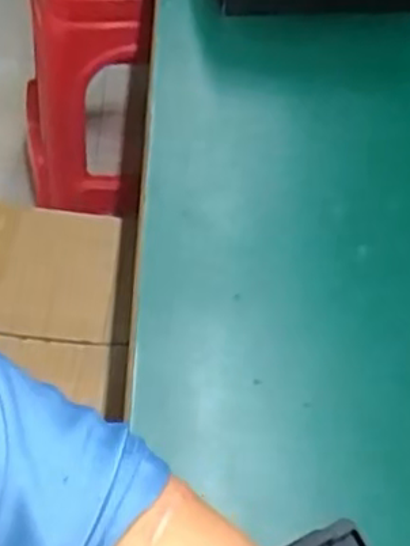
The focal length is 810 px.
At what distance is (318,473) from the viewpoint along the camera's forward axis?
474 mm

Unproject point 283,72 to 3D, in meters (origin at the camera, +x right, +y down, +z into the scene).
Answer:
(0.062, -0.157, 0.671)

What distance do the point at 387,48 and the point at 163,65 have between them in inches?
7.43

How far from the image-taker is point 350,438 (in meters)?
0.487

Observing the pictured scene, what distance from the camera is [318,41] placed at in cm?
69.4

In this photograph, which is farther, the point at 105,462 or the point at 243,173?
the point at 243,173

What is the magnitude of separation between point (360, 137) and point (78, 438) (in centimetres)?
39.9

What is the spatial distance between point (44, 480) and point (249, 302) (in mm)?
278

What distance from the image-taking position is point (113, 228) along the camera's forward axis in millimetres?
964

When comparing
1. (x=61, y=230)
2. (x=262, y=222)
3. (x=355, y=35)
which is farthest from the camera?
(x=61, y=230)

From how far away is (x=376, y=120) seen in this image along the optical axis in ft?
2.127

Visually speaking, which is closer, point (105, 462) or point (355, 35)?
point (105, 462)

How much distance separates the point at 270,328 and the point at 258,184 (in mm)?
123

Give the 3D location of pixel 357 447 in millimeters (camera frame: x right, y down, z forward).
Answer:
(93, 106, 484)

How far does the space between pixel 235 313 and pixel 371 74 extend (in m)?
0.257

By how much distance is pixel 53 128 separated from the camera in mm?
1304

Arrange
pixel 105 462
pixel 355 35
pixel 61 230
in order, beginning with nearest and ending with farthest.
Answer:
pixel 105 462
pixel 355 35
pixel 61 230

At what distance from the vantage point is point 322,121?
2.104 feet

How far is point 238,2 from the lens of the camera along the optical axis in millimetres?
695

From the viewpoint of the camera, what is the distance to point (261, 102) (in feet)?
2.131

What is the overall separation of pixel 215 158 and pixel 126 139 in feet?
3.303

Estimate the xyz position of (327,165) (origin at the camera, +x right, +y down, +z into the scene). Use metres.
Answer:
(0.090, -0.078, 0.615)
